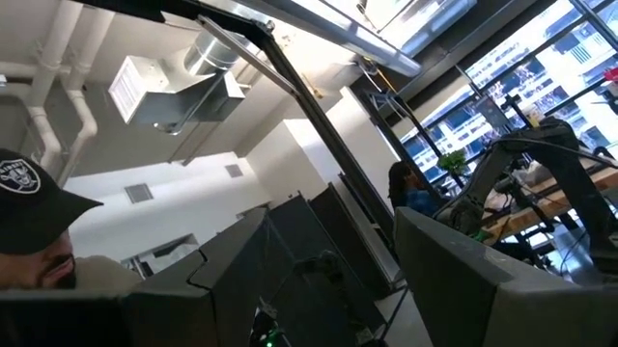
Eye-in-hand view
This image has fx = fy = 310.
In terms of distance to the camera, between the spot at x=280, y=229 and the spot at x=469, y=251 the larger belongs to the spot at x=280, y=229.
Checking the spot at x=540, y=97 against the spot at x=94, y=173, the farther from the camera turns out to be the spot at x=540, y=97.
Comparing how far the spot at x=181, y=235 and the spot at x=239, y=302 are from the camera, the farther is the spot at x=181, y=235.
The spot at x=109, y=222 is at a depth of 312 cm.
